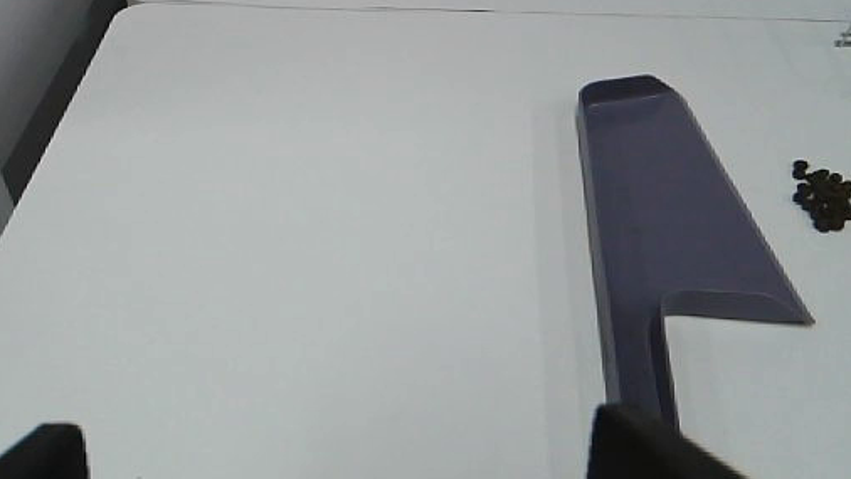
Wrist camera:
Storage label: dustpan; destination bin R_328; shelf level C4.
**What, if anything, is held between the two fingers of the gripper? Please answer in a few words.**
Nothing; the gap is empty.

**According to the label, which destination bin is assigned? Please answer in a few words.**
Bin R_328

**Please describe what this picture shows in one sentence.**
The picture shows a dark grey dustpan lying on a white surface, with a small pile of dark brown pieces to its right and two black gripper fingers at the bottom edge.

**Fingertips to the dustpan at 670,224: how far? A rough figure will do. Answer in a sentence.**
The gap is 44 cm.

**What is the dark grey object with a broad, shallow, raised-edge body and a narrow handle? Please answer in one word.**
Dustpan

